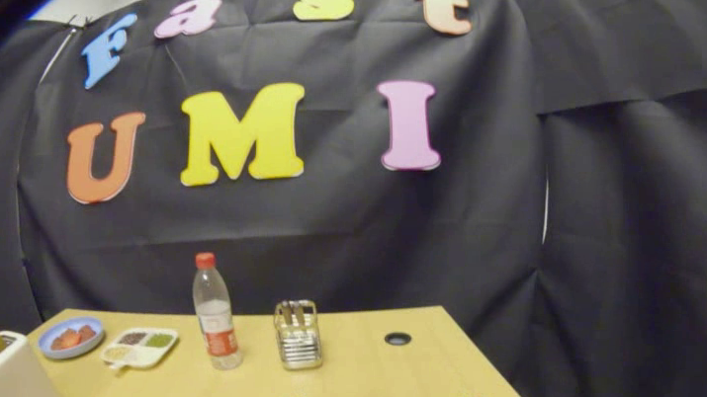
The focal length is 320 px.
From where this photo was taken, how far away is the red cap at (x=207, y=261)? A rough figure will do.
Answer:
About 0.47 metres from the camera.
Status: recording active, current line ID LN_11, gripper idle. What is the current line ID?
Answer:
LN_11
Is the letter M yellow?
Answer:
Yes, the letter M is yellow.
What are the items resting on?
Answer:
They are on a light wooden table.
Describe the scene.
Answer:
A light wooden table stands in front of a black fabric backdrop decorated with large colourful letters. On it are a blue dish with reddish pieces of food, a divided white dish, a plastic bottle and a shiny metal object with slats. A dark round spot is visible on the right part of the tabletop.
